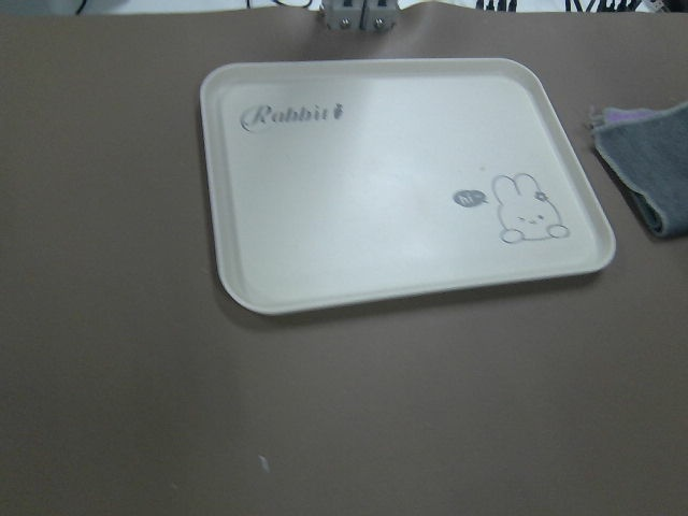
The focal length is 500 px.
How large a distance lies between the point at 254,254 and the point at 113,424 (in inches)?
5.49

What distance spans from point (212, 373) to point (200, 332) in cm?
2.9

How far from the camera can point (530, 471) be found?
0.318m

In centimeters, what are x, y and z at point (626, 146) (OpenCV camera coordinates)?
(25.4, -10.3, 45.0)

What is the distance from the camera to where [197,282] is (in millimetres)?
344

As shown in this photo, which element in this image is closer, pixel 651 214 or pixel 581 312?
pixel 581 312

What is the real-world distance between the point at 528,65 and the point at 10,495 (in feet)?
1.757

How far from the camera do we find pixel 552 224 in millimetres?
407

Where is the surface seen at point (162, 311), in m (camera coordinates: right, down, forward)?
(-0.121, 0.033, 0.332)

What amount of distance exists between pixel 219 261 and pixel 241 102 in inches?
6.12

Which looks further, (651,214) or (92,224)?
(651,214)

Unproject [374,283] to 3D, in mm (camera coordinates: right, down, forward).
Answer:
(22, 16, 360)

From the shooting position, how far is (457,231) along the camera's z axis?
39.2 cm

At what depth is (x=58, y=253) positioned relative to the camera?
340mm

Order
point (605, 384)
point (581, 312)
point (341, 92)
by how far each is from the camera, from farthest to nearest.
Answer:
point (341, 92) → point (581, 312) → point (605, 384)

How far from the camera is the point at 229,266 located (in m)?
0.348

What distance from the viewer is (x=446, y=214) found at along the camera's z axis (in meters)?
0.398

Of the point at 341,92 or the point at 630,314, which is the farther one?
the point at 341,92

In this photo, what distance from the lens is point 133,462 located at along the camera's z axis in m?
0.289

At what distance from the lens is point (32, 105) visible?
1.281 feet

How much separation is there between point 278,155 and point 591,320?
0.272m

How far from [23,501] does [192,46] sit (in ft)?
1.201

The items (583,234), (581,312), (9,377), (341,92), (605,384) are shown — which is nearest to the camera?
(9,377)
